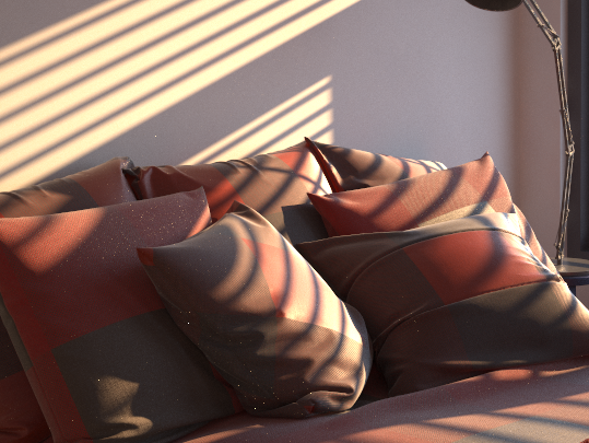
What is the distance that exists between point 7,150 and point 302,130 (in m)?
1.06

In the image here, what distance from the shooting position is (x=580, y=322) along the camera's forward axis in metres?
2.35

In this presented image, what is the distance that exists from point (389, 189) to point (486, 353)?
70 centimetres

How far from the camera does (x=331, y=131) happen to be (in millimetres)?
3333

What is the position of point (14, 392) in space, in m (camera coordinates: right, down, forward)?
(-0.60, 0.37, 2.06)

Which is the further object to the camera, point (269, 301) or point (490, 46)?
point (490, 46)

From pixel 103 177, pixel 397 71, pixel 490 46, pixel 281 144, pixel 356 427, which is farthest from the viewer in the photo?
pixel 490 46

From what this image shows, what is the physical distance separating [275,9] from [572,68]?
4.58 ft

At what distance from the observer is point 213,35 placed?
9.72 feet

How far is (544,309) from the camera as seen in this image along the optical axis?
2.33 meters

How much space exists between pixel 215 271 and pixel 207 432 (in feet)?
1.10

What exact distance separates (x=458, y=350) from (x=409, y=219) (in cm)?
59

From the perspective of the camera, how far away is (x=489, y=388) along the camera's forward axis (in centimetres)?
218

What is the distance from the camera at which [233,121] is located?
120 inches

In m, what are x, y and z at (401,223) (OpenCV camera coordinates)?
(0.30, 0.01, 2.74)

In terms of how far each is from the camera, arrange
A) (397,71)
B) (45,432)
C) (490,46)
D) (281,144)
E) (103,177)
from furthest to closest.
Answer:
(490,46), (397,71), (281,144), (103,177), (45,432)

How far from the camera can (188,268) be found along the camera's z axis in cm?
203

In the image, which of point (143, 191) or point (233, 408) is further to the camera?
point (143, 191)

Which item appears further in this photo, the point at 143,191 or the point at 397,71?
the point at 397,71

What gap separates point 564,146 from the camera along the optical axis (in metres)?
3.94

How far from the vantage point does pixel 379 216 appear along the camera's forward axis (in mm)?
2724

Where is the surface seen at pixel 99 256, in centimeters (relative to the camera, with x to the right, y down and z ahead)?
(-42, 8, 206)

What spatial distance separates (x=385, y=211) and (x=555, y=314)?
1.97 ft
